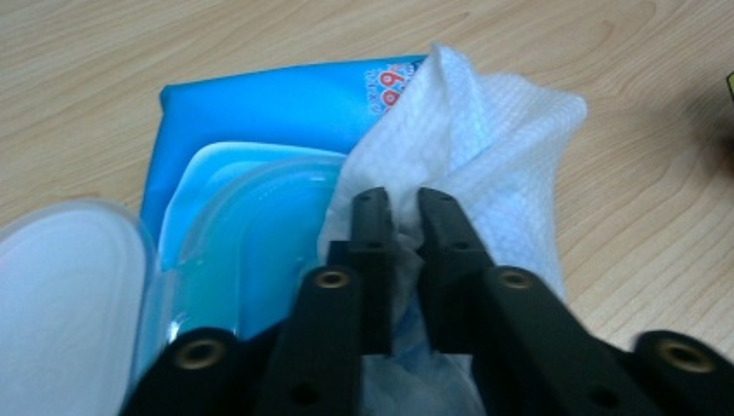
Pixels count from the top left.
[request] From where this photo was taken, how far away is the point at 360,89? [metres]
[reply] 0.134
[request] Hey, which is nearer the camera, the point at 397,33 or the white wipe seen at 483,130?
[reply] white wipe seen at 483,130
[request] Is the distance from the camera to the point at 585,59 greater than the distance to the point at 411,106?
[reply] Yes
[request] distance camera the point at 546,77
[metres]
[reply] 0.227
